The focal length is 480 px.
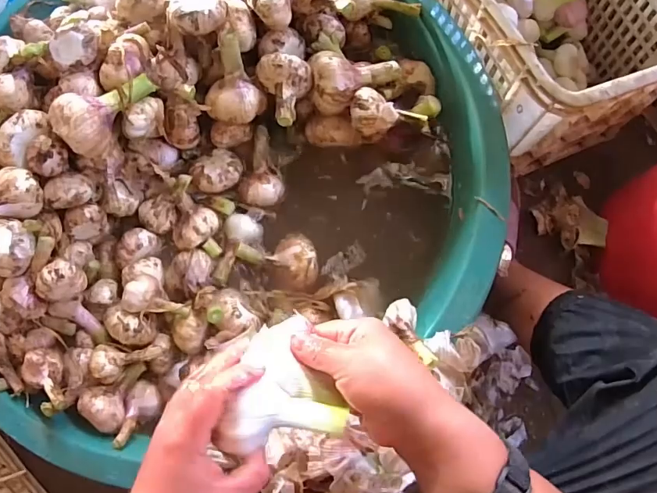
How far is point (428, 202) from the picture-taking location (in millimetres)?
545

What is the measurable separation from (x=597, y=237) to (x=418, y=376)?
52.3cm

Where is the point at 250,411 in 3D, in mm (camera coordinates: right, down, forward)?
(-46, 103, 286)

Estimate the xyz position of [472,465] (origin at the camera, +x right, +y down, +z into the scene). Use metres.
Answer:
(0.098, 0.130, 0.272)

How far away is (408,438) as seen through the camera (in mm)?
290

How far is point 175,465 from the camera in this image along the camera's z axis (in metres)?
0.258

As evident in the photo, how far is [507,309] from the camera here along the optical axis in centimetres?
54.6

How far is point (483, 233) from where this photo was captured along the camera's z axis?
0.481 m

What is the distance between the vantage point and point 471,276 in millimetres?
471

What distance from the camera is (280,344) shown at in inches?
13.03

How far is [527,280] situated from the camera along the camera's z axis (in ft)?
1.760

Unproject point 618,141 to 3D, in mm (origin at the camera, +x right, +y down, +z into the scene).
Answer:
(545, -204, 749)

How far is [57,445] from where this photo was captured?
1.362 feet

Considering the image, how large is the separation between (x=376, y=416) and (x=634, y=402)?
0.240 metres
